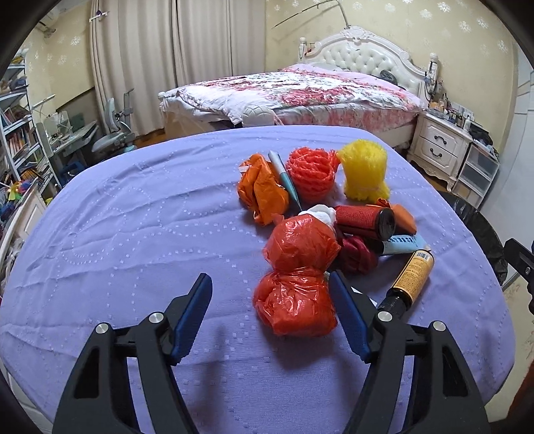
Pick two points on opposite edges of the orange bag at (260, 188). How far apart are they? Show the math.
Physical size: about 3.8 cm
Edge pixels: (242, 201), (277, 178)
Size in pixels = sqrt((277 - 242)^2 + (201 - 178)^2) = 42 px
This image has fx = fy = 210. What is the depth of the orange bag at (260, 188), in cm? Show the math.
Depth = focal length * physical size / size in pixels = 210 * 3.8 / 42 = 19.0 cm
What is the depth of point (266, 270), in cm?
15.6
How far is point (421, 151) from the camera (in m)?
1.340
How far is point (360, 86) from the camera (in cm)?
117.7
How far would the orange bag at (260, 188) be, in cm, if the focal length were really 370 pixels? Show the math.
Depth = focal length * physical size / size in pixels = 370 * 3.8 / 42 = 33.5 cm
